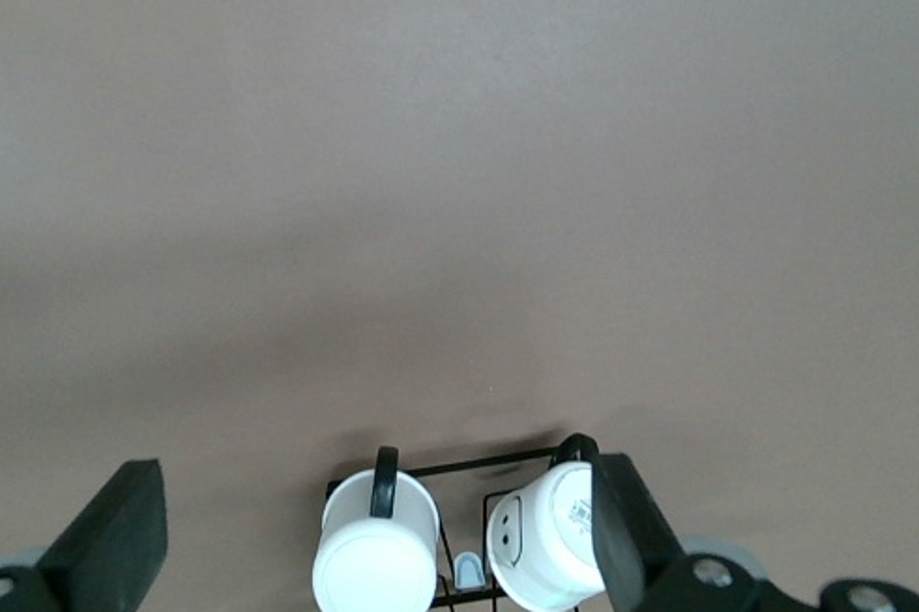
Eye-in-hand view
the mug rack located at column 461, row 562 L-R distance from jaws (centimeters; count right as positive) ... 3.8
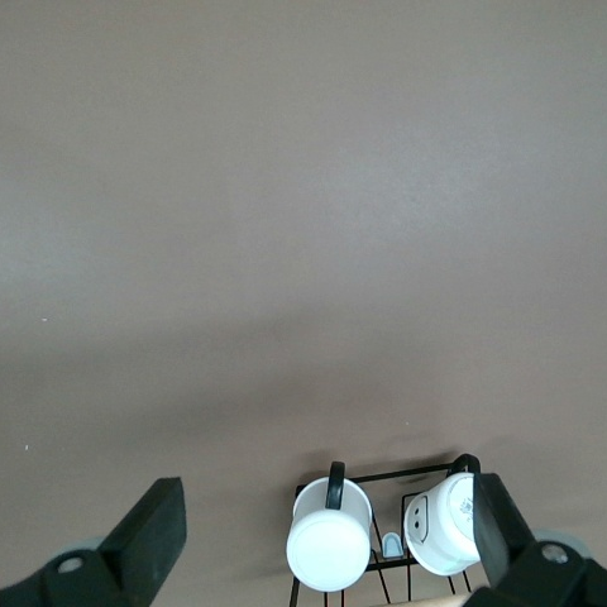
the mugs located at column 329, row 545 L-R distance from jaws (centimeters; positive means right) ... -2.0
